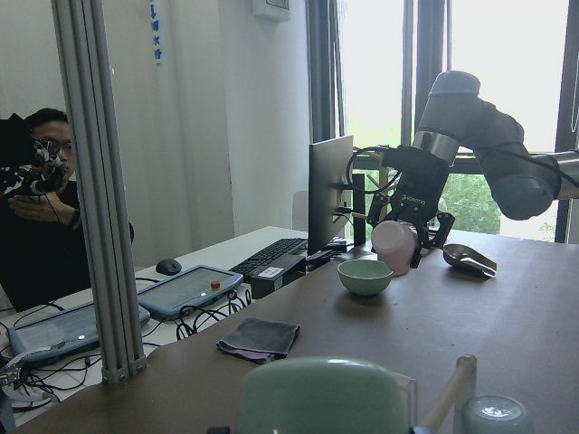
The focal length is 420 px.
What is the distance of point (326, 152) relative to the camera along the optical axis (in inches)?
48.26

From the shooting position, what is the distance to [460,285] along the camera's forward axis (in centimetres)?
104.1

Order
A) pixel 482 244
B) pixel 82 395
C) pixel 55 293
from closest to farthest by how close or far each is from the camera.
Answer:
pixel 82 395 → pixel 482 244 → pixel 55 293

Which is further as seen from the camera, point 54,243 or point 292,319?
point 54,243

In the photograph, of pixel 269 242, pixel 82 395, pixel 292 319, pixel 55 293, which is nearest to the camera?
pixel 82 395

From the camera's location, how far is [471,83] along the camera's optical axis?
2.213 feet

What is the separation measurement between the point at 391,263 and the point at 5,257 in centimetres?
130.2

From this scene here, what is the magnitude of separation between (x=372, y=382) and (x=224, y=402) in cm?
57.1

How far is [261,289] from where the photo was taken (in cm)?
123.1

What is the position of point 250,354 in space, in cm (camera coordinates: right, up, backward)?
(-7.1, -24.3, -75.4)

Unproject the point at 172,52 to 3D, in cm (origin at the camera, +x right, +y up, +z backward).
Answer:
(-71.4, 101.2, -255.4)

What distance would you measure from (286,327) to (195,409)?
10.15 inches

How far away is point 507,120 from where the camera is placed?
0.67 metres

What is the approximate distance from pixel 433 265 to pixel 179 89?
2.02m

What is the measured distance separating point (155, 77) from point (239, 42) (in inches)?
22.40

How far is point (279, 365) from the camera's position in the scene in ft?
0.44

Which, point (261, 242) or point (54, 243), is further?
point (261, 242)

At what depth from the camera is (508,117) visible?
0.68m

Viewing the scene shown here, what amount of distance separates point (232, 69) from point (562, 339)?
2225mm

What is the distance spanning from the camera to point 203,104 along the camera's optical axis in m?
2.55

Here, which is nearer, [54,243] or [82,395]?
[82,395]

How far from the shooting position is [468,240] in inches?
55.14

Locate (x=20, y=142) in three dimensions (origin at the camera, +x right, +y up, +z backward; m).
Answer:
(-0.697, 0.200, -1.085)
